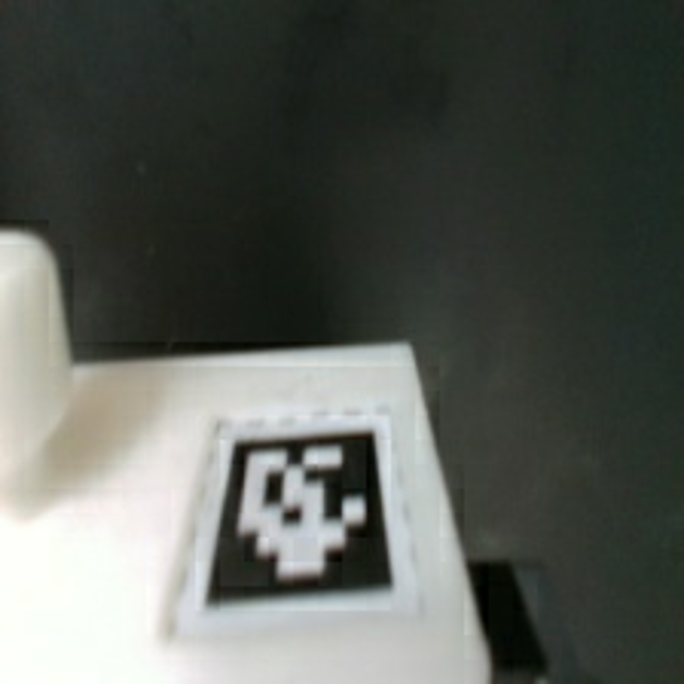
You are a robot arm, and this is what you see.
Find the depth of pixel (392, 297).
13.4 centimeters

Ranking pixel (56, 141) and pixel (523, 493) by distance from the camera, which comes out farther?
pixel (523, 493)

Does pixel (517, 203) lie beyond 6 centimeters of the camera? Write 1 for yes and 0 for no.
1

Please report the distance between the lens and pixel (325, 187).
12.6 centimeters

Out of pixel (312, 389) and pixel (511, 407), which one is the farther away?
pixel (511, 407)

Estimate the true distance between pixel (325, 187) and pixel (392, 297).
2.6 centimeters

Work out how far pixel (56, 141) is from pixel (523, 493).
14.2 centimeters

